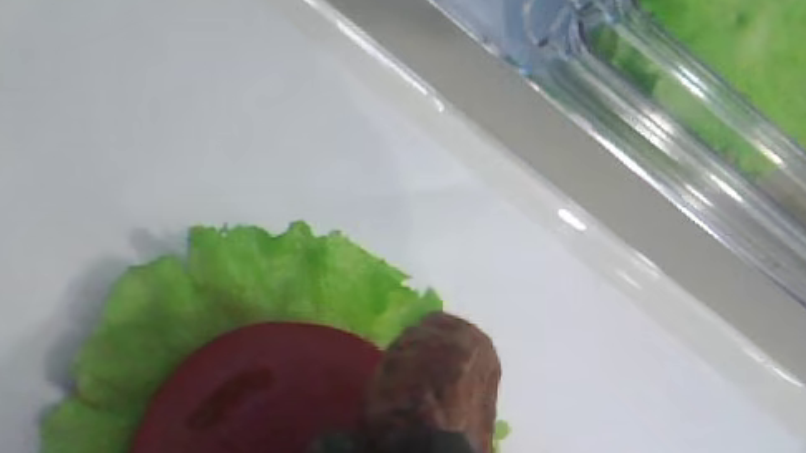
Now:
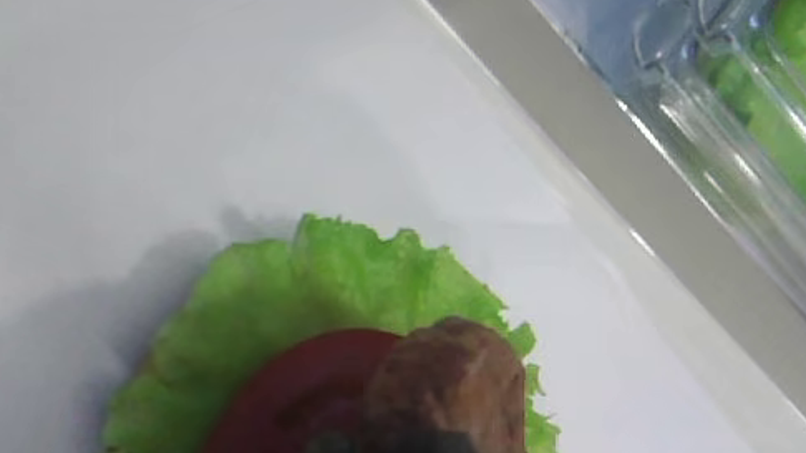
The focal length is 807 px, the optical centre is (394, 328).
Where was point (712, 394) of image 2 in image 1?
[675, 349]
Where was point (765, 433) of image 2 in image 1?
[737, 382]
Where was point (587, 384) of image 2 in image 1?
[543, 353]
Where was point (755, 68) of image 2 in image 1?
[632, 36]
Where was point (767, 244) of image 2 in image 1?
[699, 198]
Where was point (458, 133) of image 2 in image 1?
[385, 132]
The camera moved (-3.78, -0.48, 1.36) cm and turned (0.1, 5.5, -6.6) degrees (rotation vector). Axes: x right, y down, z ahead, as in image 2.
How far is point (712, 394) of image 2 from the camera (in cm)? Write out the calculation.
Same point in image 1: (675, 349)
Lens distortion: small
Without the rotation = (675, 349) rotated by (-0.1, -5.5, 6.6) degrees = (587, 377)
Disparity in x = 587 - 712 = -125 px
Pixels from centre = 587 - 394 = 193 px
Depth = (focal length * move right - pixels from centre * move ahead) / disparity = (807 * (-3.78) - 193 * 1.36) / (-125) = (-3050.46 - 262.48) / (-125) = -3312.94 / (-125) = 26.5 cm
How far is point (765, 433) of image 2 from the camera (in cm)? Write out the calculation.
Same point in image 1: (737, 382)
Lens distortion: small
Without the rotation = (737, 382) rotated by (-0.1, -5.5, 6.6) degrees = (641, 415)
Disparity in x = 641 - 765 = -124 px
Pixels from centre = 641 - 394 = 247 px
Depth = (focal length * move right - pixels from centre * move ahead) / disparity = (807 * (-3.78) - 247 * 1.36) / (-124) = (-3050.46 - 335.92) / (-124) = -3386.38 / (-124) = 27.3 cm
